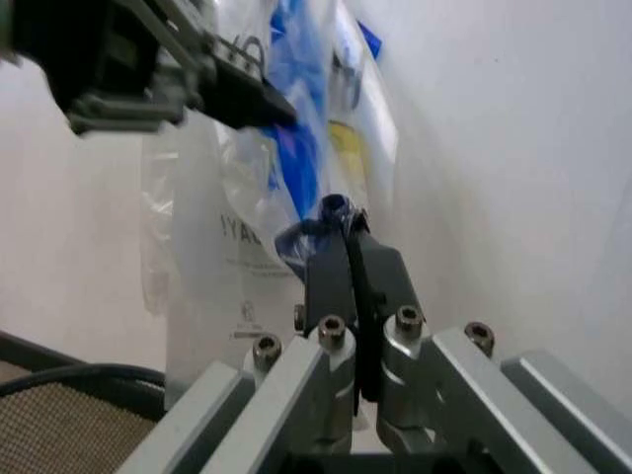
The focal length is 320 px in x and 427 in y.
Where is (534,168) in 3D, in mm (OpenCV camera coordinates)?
(247, -61, 354)

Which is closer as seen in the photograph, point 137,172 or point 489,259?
point 489,259

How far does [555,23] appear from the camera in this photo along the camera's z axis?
0.33 meters

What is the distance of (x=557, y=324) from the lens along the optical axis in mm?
378

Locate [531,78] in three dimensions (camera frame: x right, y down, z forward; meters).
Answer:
(0.234, -0.130, 0.339)

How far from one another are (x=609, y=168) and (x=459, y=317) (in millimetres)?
196

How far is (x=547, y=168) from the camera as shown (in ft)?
1.15

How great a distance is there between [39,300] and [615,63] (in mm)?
911

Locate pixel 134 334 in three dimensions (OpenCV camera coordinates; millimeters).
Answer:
(-314, 123, 558)

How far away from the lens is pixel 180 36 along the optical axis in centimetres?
13.5

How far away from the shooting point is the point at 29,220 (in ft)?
1.90

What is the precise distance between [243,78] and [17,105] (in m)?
0.60

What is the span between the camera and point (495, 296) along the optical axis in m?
0.39

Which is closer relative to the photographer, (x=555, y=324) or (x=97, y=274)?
(x=555, y=324)

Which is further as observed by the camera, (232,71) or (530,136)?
(530,136)

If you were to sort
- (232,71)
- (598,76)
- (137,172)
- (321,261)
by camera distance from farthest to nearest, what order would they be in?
(137,172) > (598,76) > (232,71) > (321,261)

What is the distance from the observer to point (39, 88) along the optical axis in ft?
1.70

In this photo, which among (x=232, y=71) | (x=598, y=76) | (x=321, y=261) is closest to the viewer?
(x=321, y=261)

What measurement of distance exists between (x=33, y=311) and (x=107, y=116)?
0.69 meters

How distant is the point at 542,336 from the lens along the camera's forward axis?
0.38 meters

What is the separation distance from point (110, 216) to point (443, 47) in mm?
528

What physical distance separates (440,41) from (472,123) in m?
0.08

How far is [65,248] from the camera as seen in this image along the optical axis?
0.56 metres
